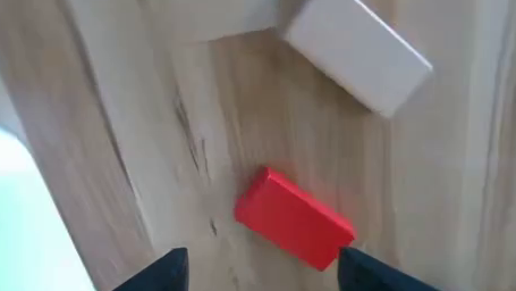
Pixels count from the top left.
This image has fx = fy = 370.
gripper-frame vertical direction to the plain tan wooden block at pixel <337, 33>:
up
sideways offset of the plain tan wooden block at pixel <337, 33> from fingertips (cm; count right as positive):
+3.5
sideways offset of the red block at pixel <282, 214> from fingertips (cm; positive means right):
+1.6
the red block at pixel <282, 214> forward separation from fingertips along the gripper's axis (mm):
84
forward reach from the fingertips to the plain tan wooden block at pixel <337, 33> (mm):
78
